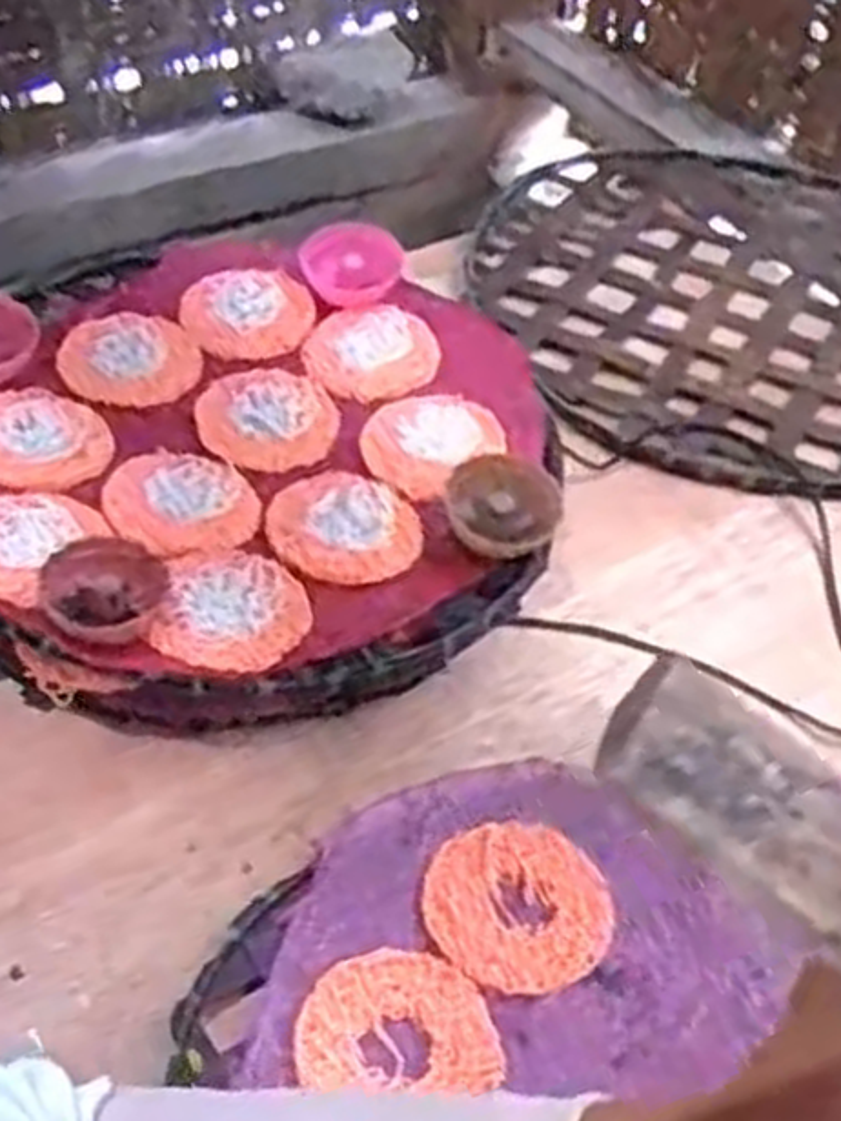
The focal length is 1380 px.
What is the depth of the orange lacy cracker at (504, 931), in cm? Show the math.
Opposite edges: (420, 910), (616, 910)
Actual size ≈ 8.5 cm
Size in the image = 616 - 420 = 196 px
Depth = focal length * actual size / size in the image = 1380 * 8.5 / 196 = 59.8 cm
